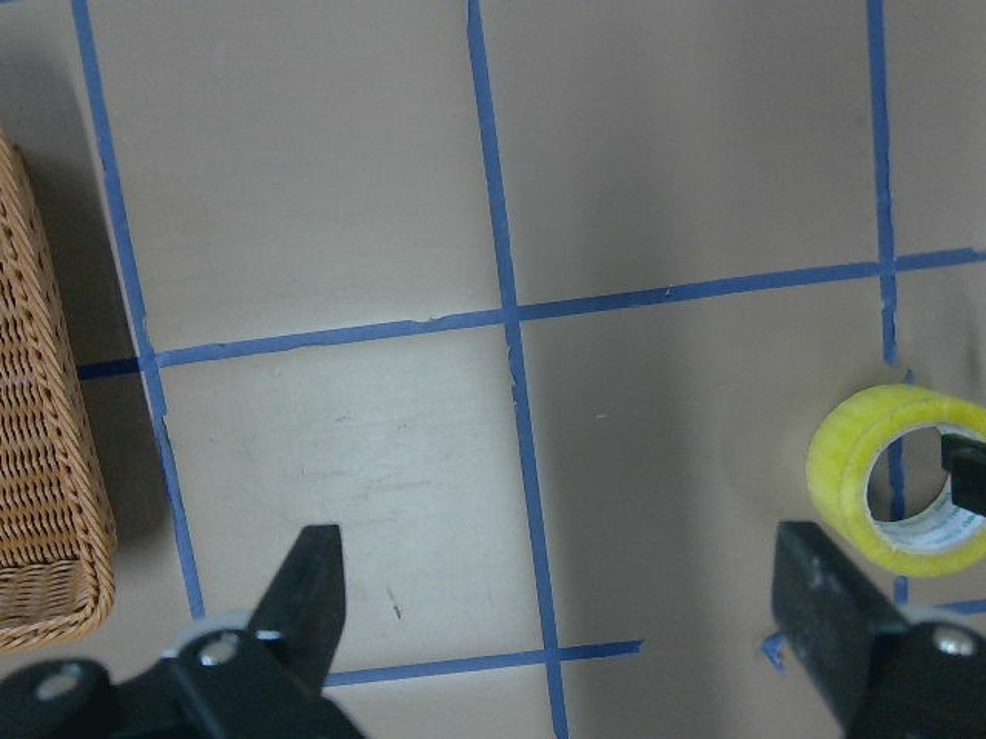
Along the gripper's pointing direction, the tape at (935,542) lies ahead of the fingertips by 26.9 centimeters.
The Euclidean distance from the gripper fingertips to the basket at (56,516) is 43.9 centimeters.
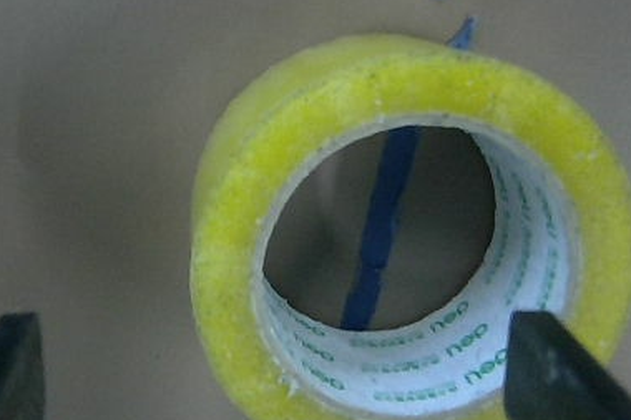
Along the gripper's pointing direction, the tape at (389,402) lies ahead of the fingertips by 4.0 centimeters.
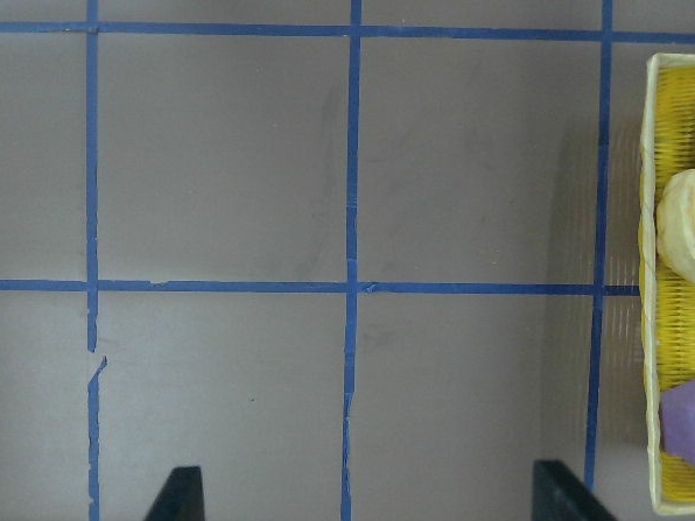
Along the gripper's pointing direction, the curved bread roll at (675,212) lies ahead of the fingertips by 32.0 centimeters.
